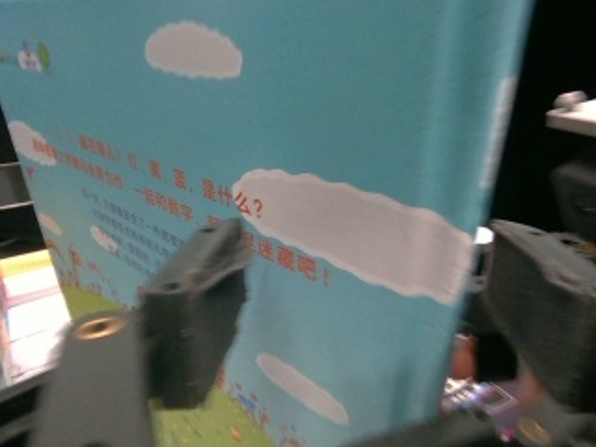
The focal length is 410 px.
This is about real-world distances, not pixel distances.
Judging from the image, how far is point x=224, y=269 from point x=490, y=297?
Approximately 63 millimetres
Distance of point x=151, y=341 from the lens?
Approximately 73 millimetres
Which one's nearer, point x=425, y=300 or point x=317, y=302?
Point x=425, y=300
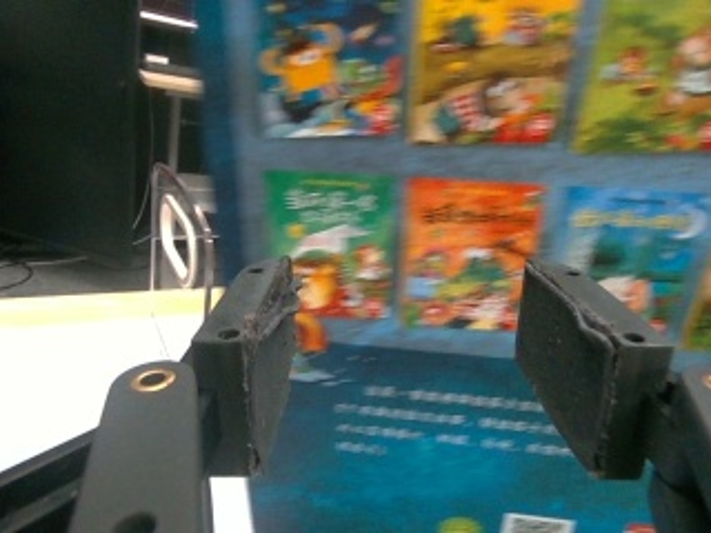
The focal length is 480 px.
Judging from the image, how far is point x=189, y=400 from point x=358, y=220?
Approximately 97 millimetres
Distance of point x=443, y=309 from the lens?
Approximately 158 millimetres
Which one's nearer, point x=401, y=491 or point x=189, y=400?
Point x=189, y=400
